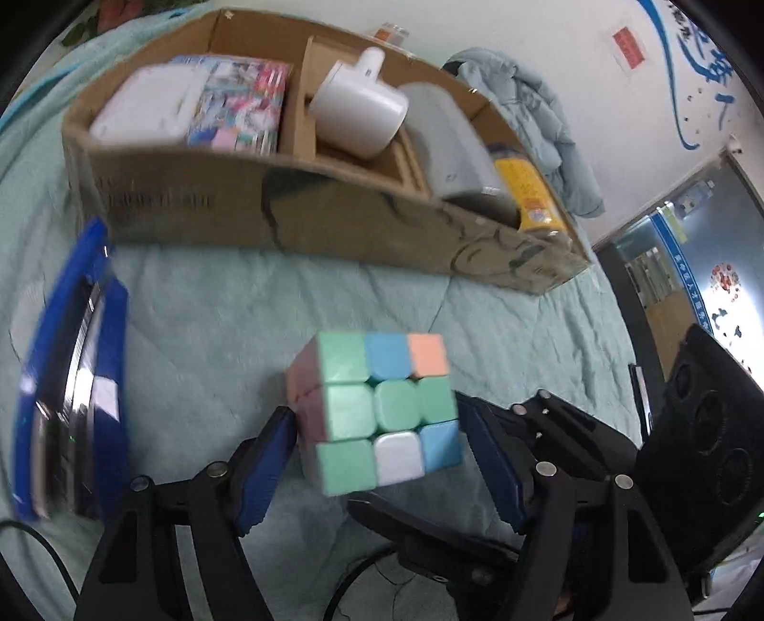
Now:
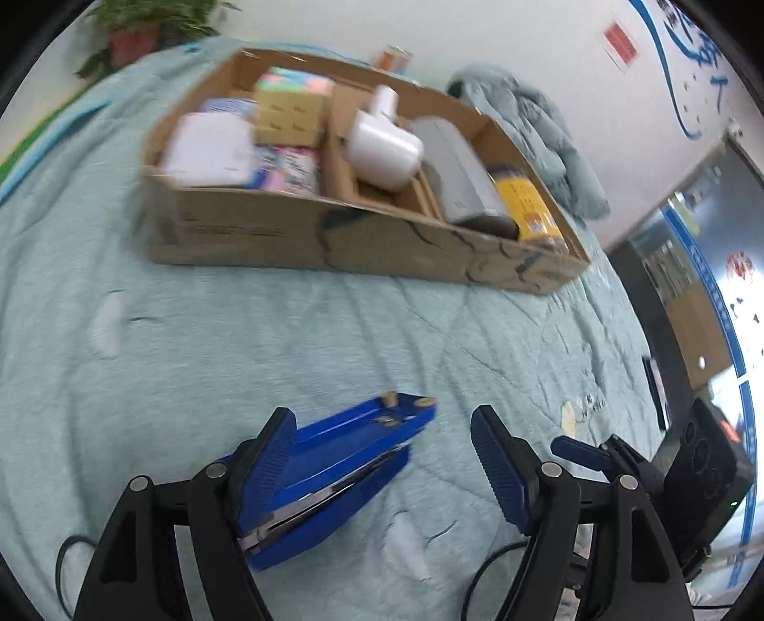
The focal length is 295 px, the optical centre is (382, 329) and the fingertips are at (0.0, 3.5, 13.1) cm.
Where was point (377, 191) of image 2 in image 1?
[348, 158]
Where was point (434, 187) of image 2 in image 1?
[420, 158]
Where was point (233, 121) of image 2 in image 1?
[189, 76]
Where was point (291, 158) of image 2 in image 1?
[248, 116]
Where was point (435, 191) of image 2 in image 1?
[421, 162]
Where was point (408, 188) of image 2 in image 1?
[386, 154]
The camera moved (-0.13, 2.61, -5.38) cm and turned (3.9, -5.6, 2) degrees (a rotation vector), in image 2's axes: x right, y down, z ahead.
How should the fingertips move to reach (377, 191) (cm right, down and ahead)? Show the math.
In image 1: (348, 158)
Lens distortion: too large to triangulate
Estimated depth ~ 26.3 cm
Right of the camera ~ -0.5 cm
Down from the camera ~ -13.3 cm
From the fingertips = (right, down, depth) - fingertips = (-0.5, -13.3, 26.3) - (0.0, 3.5, 13.1) = (-0.5, -16.8, 13.2) cm
Between the fingers? no
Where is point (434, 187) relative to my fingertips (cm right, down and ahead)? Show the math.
In image 1: (420, 158)
Lens distortion: too large to triangulate
Estimated depth ~ 24.7 cm
Right of the camera ~ 4.8 cm
Down from the camera ~ -13.1 cm
From the fingertips = (right, down, depth) - fingertips = (4.8, -13.1, 24.7) - (0.0, 3.5, 13.1) = (4.8, -16.6, 11.6) cm
Between the fingers? no
